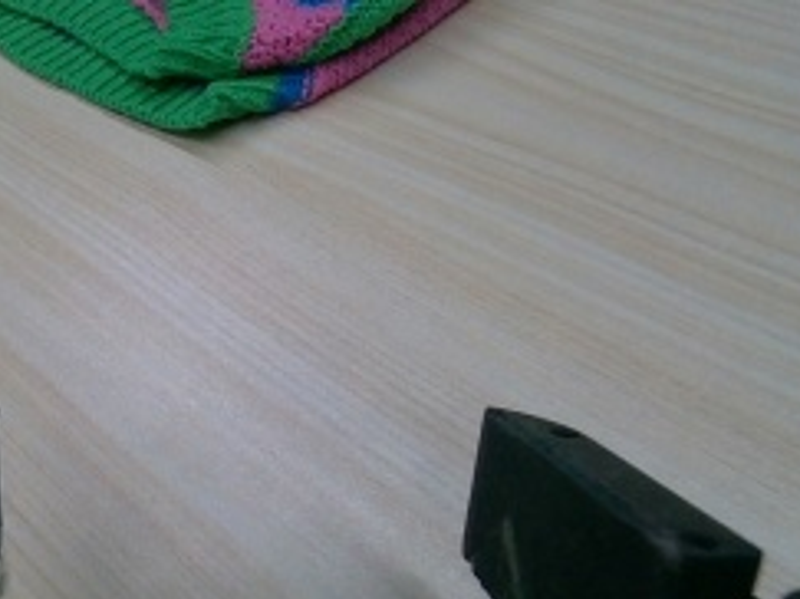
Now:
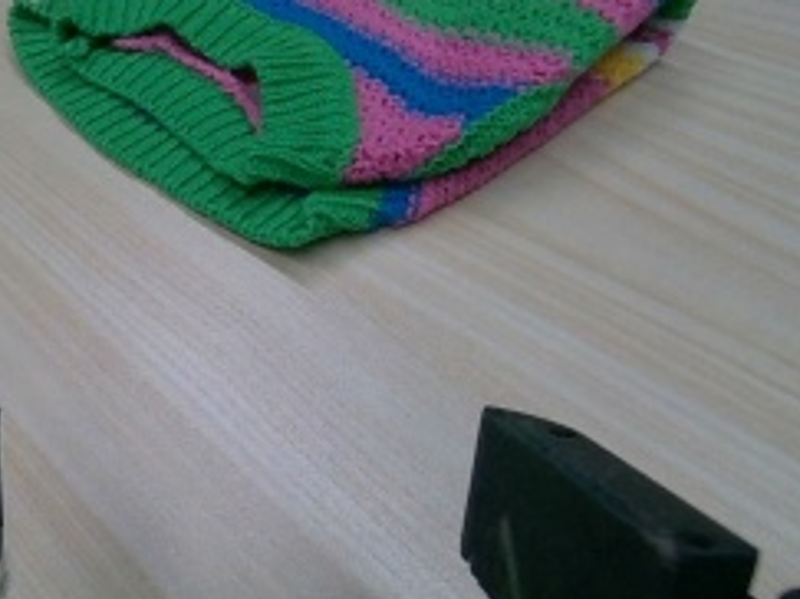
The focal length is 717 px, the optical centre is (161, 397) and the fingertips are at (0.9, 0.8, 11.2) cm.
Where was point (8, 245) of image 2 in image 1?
out of view
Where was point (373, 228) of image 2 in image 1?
[273, 111]
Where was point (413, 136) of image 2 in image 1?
[301, 21]
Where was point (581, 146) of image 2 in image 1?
[456, 32]
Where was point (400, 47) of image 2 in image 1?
out of view
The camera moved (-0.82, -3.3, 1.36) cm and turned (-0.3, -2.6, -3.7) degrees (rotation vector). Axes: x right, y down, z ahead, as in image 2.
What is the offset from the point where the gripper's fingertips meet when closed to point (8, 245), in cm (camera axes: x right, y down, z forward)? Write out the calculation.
Match in image 1: out of view, so can't triangulate
Estimated depth: about 18.6 cm
Right of the camera = (x - centre x) * depth / focal length = (8 - 161) * 18.6 / 717 = -4.0 cm
Down from the camera = (y - centre y) * depth / focal length = (245 - 397) * 18.6 / 717 = -3.9 cm
Offset = (right, down, depth) - fingertips = (-4.0, -3.9, 18.6) - (0.9, 0.8, 11.2) = (-4.9, -4.7, 7.4) cm
If I closed now, would that point be between the fingertips? no
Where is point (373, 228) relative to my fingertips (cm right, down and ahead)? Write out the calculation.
Match in image 1: (273, 111)
Lens distortion: small
Corrected for the turn = (273, 111) rotated by (0.3, 2.6, 3.7) degrees = (325, 113)
Parallax in y = 113 - 228 = -115 px
Pixels from centre = 113 - 397 = -284 px
Depth = (focal length * move down - pixels from centre * move ahead) / parallax = (717 * (-3.3) - (-284) * 1.36) / (-115) = (-2366.1 - (-386.24)) / (-115) = -1979.86 / (-115) = 17.2 cm
Right of the camera = (x - centre x) * depth / focal length = (373 - 161) * 17.2 / 717 = 5.1 cm
Down from the camera = (y - centre y) * depth / focal length = (228 - 397) * 17.2 / 717 = -4.1 cm
Offset = (right, down, depth) - fingertips = (5.1, -4.1, 17.2) - (0.9, 0.8, 11.2) = (4.2, -4.9, 6.0) cm
If I closed now, would that point be between the fingertips? no
